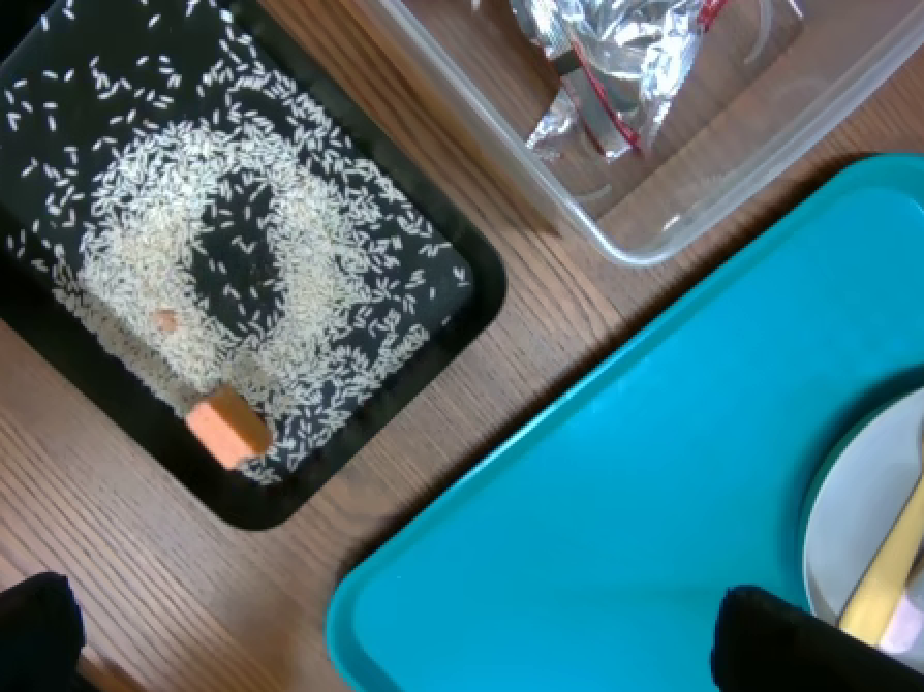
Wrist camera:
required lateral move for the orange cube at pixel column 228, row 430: left
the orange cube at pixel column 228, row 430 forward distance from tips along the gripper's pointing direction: 0.206m
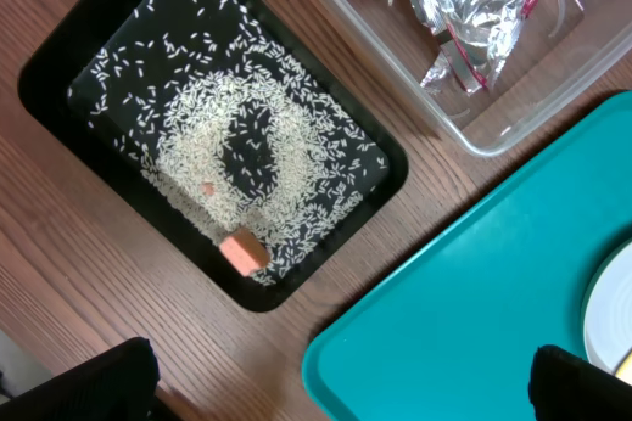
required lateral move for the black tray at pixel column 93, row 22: left
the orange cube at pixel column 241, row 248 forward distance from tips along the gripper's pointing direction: 0.207m
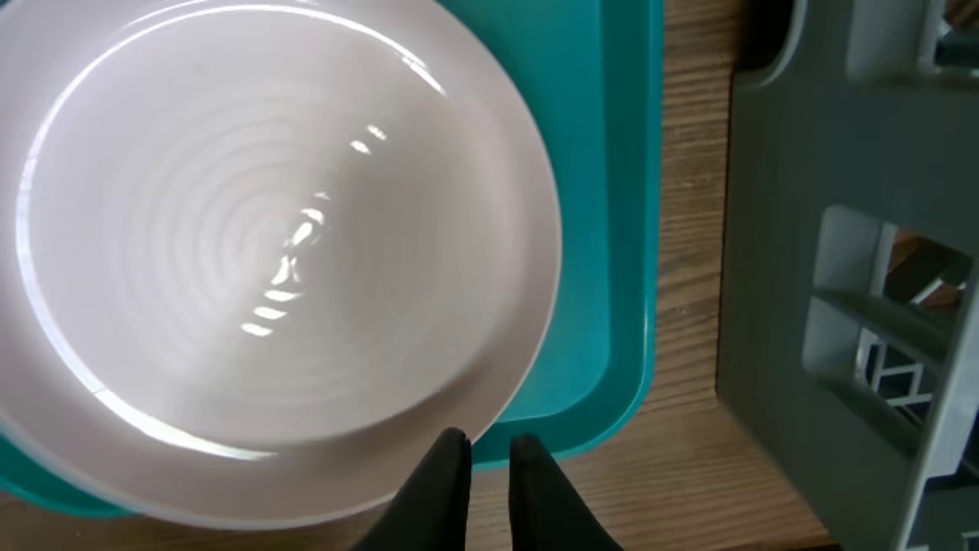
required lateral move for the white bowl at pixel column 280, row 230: left
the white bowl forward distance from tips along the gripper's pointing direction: 0.108m
